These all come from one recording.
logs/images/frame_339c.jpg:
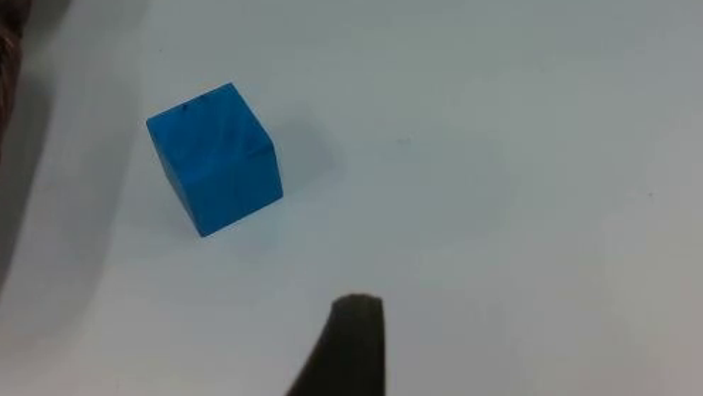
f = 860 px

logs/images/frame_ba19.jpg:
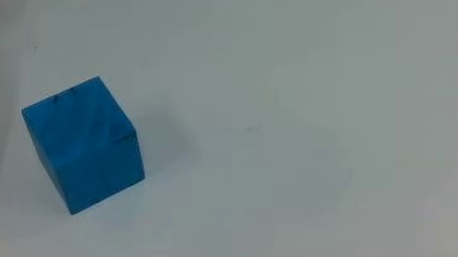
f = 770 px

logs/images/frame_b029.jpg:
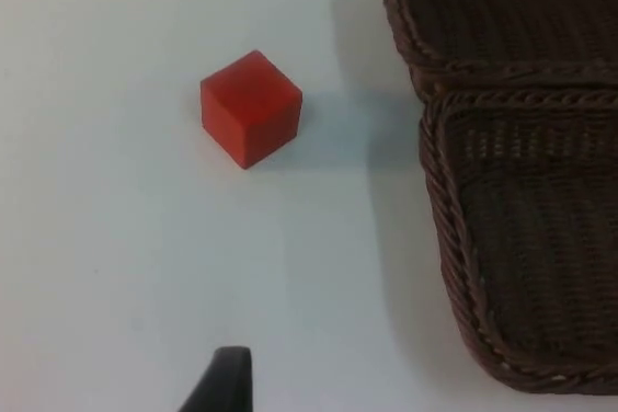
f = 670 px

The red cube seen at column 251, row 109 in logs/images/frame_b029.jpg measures 6.6 centimeters across.
